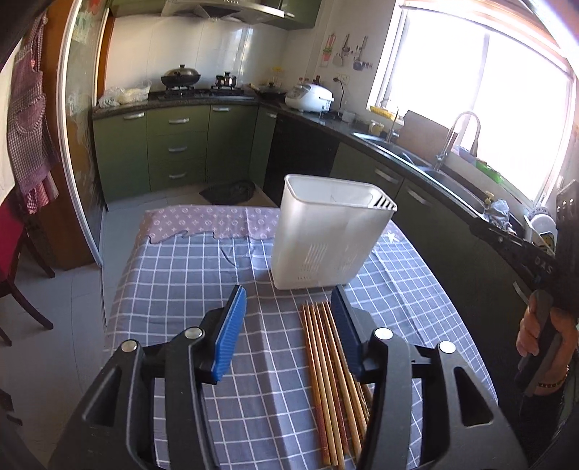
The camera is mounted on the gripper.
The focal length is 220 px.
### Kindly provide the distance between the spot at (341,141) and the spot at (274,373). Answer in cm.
107.9 cm

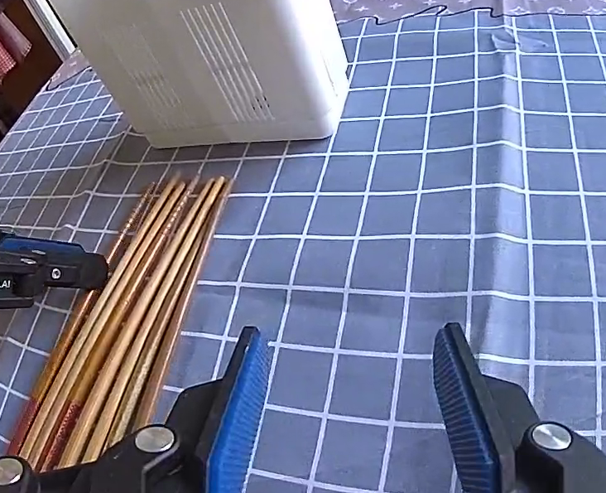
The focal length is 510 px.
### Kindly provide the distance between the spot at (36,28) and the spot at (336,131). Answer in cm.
122.1 cm

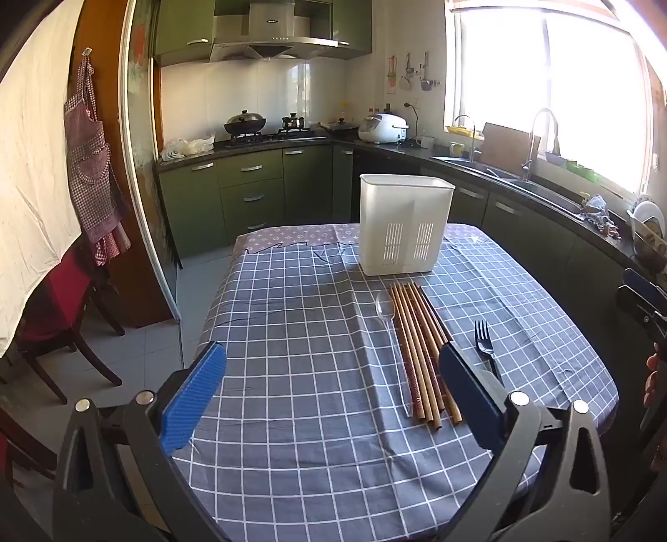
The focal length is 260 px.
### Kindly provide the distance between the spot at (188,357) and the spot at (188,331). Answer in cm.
18.5 cm

